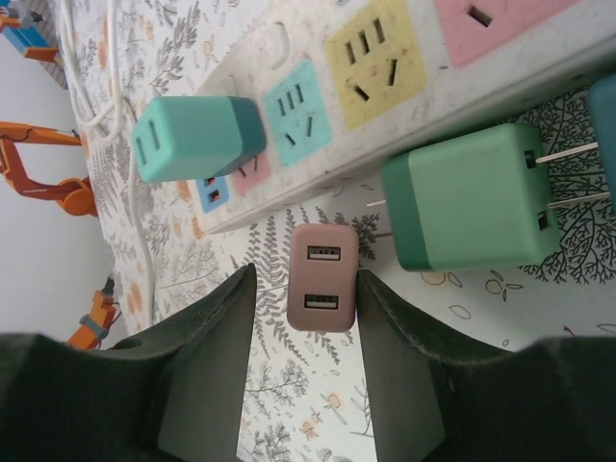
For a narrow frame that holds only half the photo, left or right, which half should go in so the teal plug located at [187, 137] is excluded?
Right
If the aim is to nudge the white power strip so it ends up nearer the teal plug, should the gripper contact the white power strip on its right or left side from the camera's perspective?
Right
